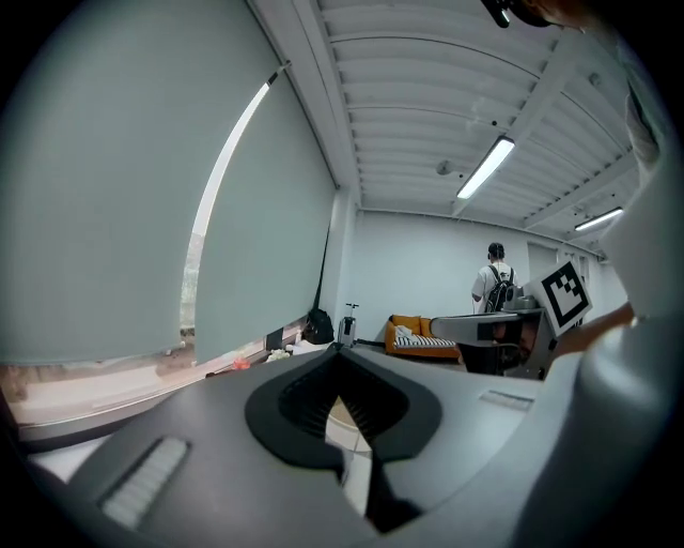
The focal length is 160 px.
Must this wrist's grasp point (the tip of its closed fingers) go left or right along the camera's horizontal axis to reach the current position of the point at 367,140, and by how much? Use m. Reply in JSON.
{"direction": "right", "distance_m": 0.398}

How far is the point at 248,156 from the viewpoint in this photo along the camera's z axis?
68.9cm

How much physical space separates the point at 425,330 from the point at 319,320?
1.869 m

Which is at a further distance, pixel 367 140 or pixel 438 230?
pixel 438 230

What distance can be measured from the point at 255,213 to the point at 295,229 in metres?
0.506

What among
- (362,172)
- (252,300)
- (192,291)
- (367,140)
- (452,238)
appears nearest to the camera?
(192,291)

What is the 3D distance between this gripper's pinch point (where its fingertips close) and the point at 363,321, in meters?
3.036

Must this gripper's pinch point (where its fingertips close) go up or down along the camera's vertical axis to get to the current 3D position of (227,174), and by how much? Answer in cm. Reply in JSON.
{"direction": "up", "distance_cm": 48.4}

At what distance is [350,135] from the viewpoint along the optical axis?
5.047 ft

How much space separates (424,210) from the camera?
2899mm

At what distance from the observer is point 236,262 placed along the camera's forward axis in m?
0.740

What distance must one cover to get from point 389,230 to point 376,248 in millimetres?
471

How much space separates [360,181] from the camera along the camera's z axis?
2609 mm

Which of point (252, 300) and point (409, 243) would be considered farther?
point (409, 243)

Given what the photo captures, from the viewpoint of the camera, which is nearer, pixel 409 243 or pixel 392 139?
pixel 392 139

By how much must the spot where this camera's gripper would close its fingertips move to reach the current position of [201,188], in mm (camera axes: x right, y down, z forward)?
(-548, -377, 390)

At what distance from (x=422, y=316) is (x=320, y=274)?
211.6 centimetres

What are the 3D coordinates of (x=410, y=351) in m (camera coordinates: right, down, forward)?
(1.134, 1.241, 2.137)

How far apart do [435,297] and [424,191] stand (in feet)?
6.488

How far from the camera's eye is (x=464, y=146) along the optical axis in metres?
1.366

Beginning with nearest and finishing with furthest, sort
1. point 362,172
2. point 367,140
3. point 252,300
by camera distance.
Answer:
point 252,300
point 367,140
point 362,172

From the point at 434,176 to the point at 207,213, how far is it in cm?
285.2

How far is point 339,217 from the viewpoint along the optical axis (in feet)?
7.528

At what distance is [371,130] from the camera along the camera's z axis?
5.058 ft

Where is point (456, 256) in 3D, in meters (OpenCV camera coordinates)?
(2.438, -0.254, 2.785)

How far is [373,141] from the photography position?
1716mm

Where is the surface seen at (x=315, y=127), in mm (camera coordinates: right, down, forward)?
(-194, -1417, 1308)
